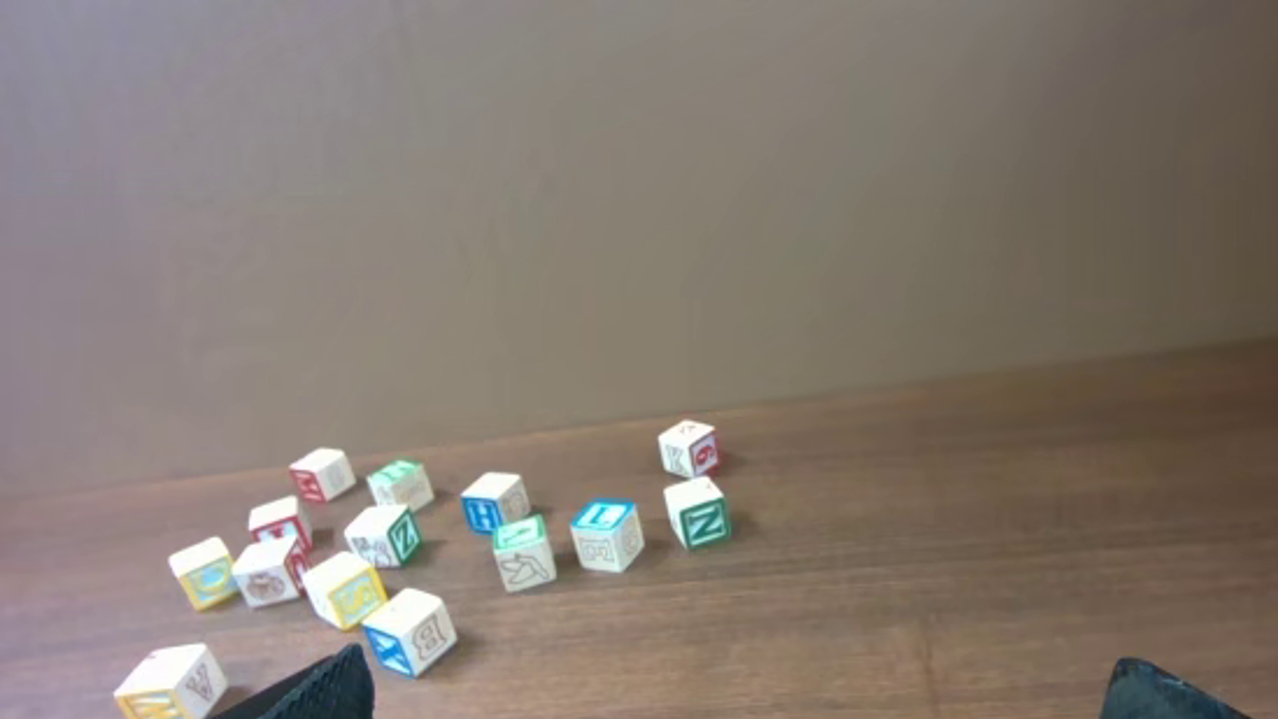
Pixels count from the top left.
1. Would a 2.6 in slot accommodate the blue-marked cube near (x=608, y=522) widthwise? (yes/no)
Yes
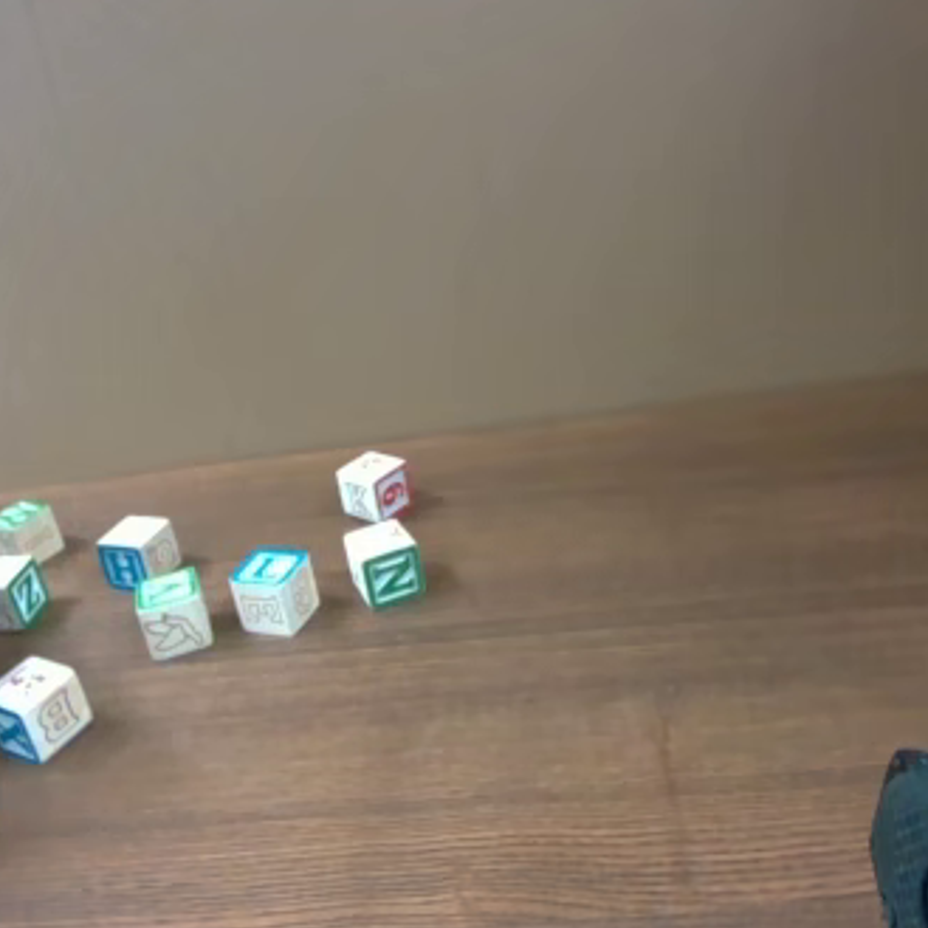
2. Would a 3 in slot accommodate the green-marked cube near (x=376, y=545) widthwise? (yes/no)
Yes
